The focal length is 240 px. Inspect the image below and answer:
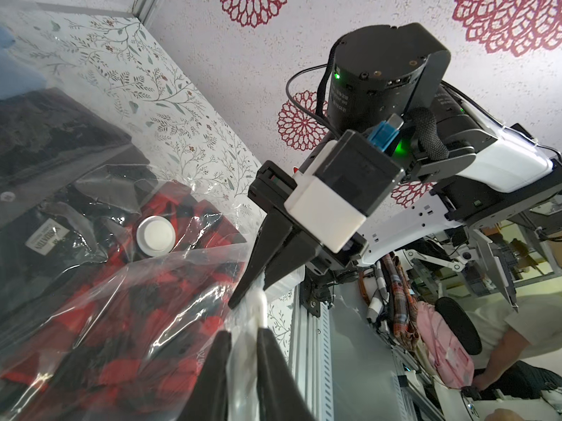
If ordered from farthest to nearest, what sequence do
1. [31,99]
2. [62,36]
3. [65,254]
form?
[62,36] > [31,99] > [65,254]

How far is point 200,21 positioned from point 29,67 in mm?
476

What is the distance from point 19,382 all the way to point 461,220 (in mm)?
563

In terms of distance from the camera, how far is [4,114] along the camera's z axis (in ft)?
0.742

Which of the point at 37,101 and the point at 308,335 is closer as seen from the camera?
the point at 37,101

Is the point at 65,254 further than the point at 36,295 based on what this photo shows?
Yes

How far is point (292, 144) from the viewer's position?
0.787m

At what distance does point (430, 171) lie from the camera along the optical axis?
0.217m

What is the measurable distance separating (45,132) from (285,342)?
46.3 centimetres

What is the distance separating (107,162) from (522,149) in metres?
0.483

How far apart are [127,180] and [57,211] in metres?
0.096

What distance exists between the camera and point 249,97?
718mm

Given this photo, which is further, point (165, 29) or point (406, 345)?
point (406, 345)

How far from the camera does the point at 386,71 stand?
0.152 meters

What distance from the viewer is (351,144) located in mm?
105

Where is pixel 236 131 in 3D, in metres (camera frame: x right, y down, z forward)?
(-0.154, -0.251, 0.779)

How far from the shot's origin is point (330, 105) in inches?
7.47

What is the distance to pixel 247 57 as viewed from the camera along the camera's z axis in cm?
65.9

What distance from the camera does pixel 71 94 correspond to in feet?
1.000

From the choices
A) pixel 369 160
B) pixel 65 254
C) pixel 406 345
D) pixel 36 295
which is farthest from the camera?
pixel 406 345

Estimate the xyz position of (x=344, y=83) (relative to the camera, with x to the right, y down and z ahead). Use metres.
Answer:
(0.040, -0.079, 0.162)

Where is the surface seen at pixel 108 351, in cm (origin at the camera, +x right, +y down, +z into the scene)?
(-17.1, 13.1, 21.4)

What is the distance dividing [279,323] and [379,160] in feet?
1.296
